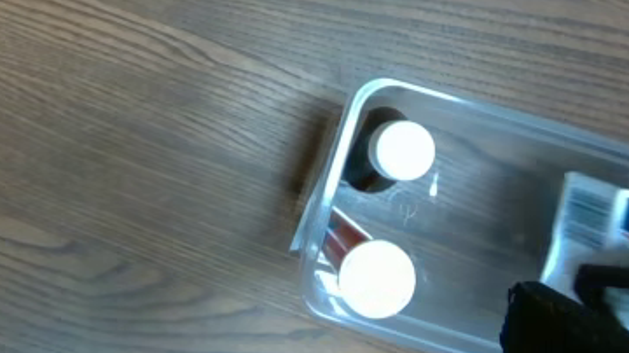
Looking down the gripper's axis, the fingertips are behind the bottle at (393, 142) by 6.8in.
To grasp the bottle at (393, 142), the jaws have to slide right.
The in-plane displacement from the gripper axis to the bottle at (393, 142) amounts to 3.2in right and 2.7in down.
